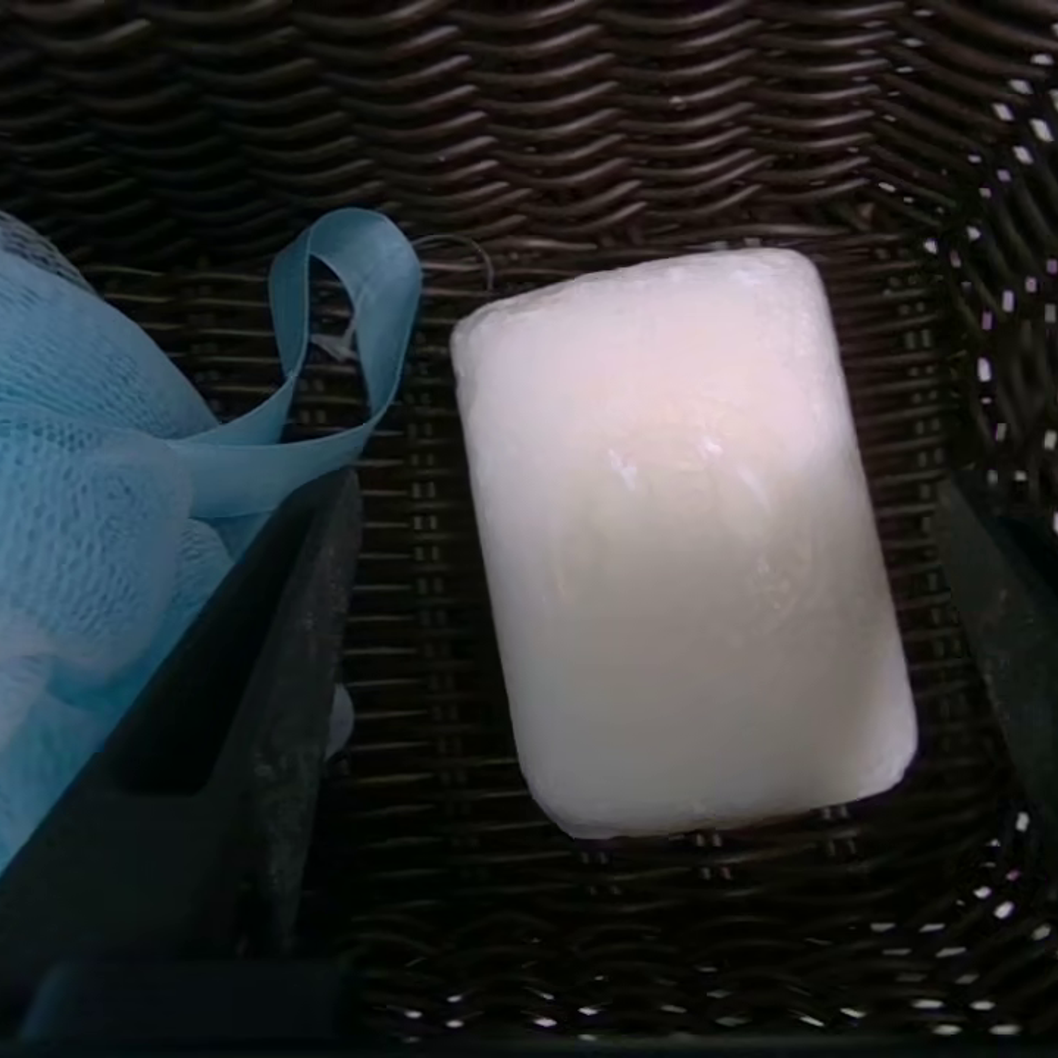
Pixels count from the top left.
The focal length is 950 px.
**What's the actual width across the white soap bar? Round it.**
About 6 centimeters

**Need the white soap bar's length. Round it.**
About 9 centimeters

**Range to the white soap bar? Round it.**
About 14 centimeters

